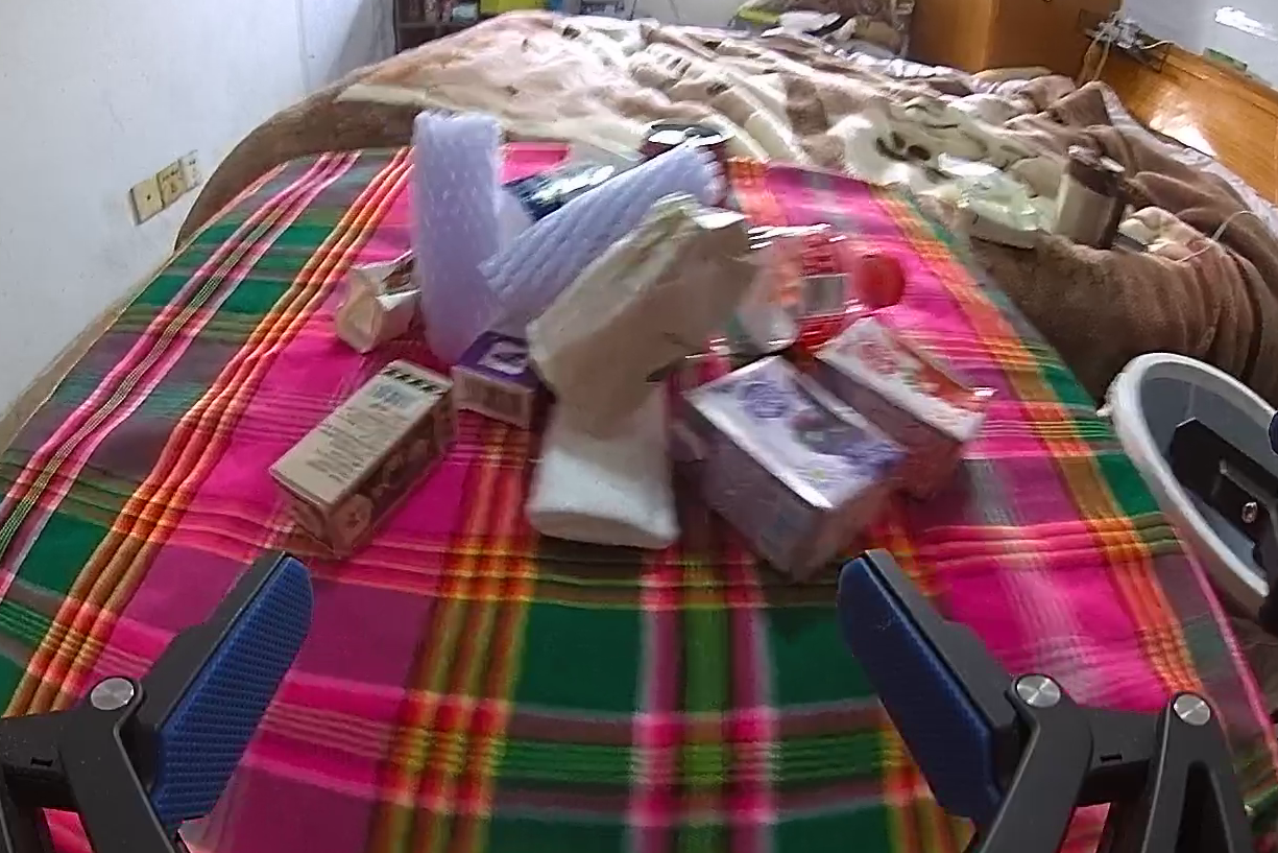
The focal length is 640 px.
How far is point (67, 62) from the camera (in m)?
0.83
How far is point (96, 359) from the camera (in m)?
0.28
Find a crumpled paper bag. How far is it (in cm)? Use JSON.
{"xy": [639, 317], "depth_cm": 21.6}
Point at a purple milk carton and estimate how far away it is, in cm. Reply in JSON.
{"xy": [782, 461], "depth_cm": 19.6}
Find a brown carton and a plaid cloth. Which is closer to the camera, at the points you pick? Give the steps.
Brown carton: pixel (367, 453), depth: about 20.5 cm
Plaid cloth: pixel (565, 764), depth: about 14.9 cm
Compare the depths: 14.9 < 20.5
Closer: plaid cloth
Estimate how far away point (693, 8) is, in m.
2.36
